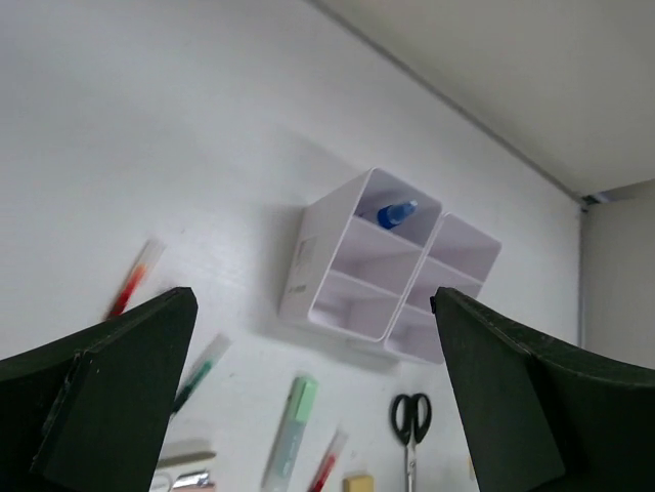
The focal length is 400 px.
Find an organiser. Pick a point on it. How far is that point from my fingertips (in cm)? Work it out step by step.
Where the fingertips would meet: pixel (314, 295), depth ~ 14.9 cm
Organiser: pixel (379, 308), depth ~ 43.6 cm
Forward = object depth - fingertip depth = 43.6 - 14.9 = 28.7 cm
Right of the fingertips ~ 5.9 cm
Down from the fingertips ~ 4.5 cm
Total distance = sqrt(forward**2 + right**2 + down**2) = sqrt(28.7**2 + 5.9**2 + 4.5**2) = 29.6 cm
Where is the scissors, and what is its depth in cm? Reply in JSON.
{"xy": [412, 429], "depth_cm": 50.6}
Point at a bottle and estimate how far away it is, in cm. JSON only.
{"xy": [392, 215], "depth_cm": 40.9}
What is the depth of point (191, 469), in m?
0.35
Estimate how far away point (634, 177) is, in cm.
76.1
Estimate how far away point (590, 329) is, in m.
0.81
